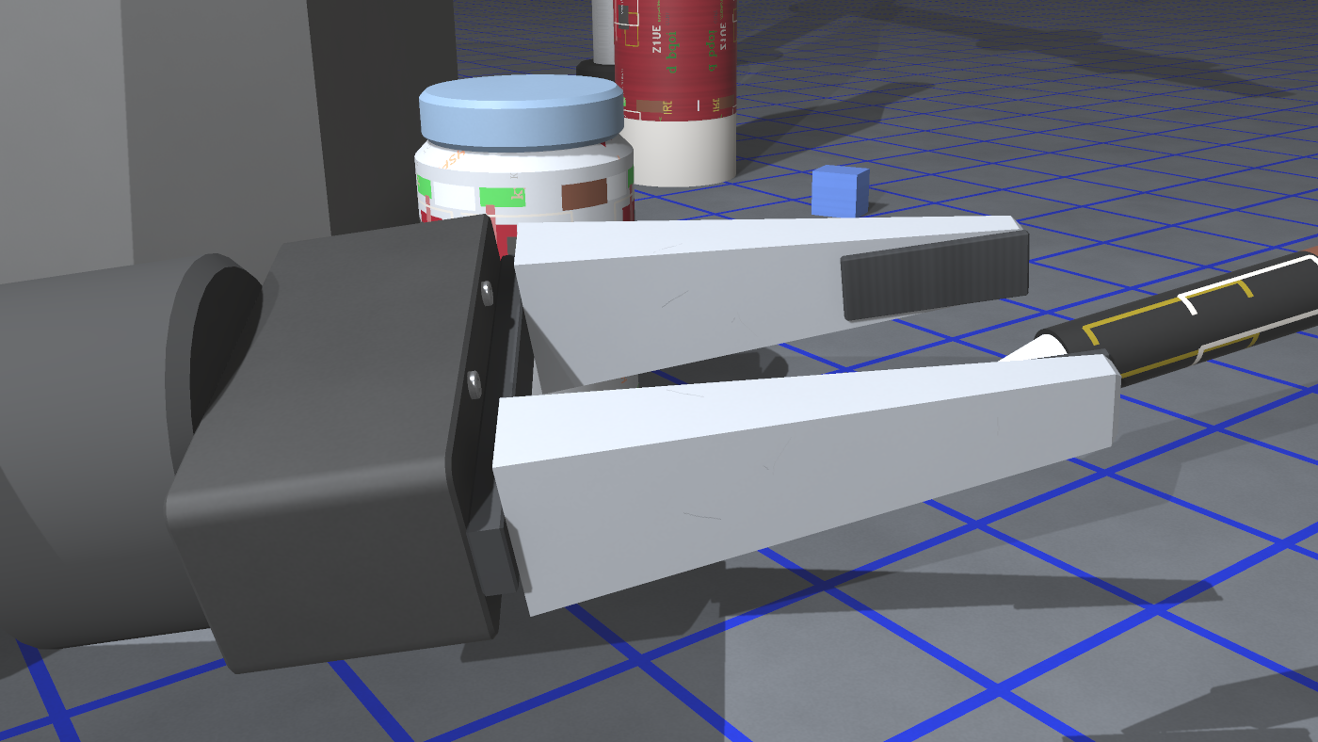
What's the depth of the block at <840, 191> in this frame, in centimetres? Answer: About 70.1 cm
Out of the point at <850, 286> and the point at <104, 434>, which one is the farther away? Answer: The point at <850, 286>
Judging from the image, how far is the point at <620, 534> from the block at <840, 191>, in centimetres? Answer: About 51.5 cm
How far is the point at <617, 613> away from the point at <1000, 74>, in centimetres? Answer: About 105.3 cm
